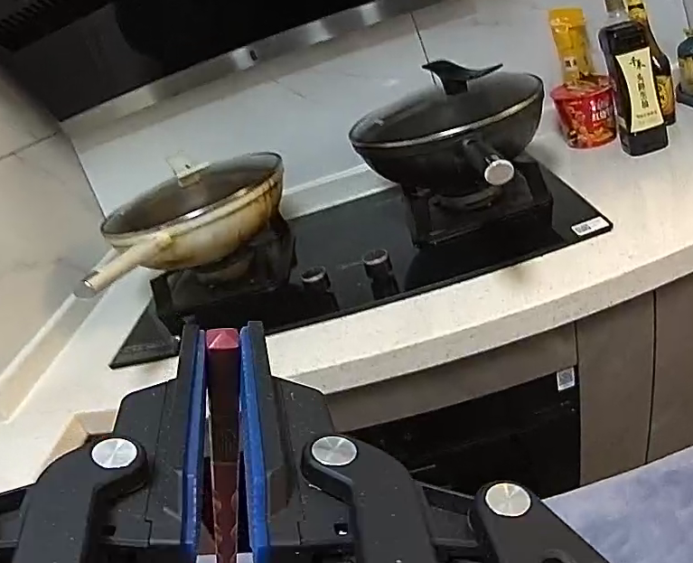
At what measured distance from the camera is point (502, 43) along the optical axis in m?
1.054

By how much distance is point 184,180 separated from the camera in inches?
32.72

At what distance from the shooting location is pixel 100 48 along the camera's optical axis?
35.73 inches

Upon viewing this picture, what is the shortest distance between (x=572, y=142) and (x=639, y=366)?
19.02 inches

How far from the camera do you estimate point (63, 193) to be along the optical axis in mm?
1047

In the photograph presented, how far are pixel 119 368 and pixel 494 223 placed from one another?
0.607 meters

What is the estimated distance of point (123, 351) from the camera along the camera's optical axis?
2.700ft

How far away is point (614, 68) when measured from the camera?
818 millimetres

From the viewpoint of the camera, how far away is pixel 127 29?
889 mm

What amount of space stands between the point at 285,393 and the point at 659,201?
0.786 metres

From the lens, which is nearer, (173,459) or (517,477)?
(173,459)

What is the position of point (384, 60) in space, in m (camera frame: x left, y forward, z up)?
(-0.088, 1.066, 0.435)

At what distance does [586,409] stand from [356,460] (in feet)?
2.459

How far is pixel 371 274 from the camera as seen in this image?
77.9cm

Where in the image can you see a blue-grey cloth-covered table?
(692,537)

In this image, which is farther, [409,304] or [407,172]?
[407,172]

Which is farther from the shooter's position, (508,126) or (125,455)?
(508,126)

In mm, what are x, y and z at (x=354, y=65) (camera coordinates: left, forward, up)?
(-27, 1069, 428)

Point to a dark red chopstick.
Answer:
(224,410)
